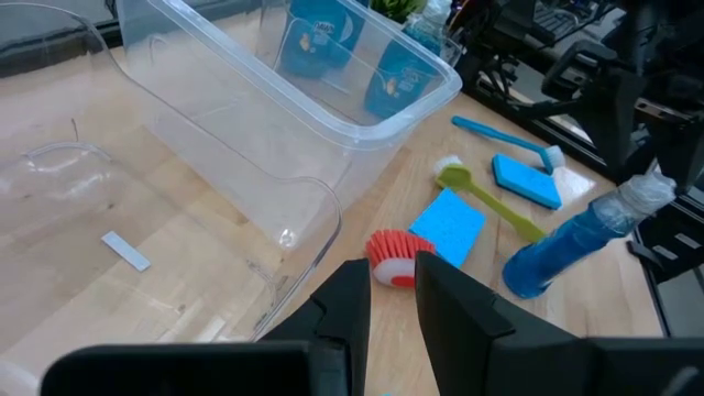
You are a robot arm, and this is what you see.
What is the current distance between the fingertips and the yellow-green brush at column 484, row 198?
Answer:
Around 0.376 m.
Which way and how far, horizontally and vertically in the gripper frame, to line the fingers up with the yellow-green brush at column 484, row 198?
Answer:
0.153 m to the right; 0.095 m down.
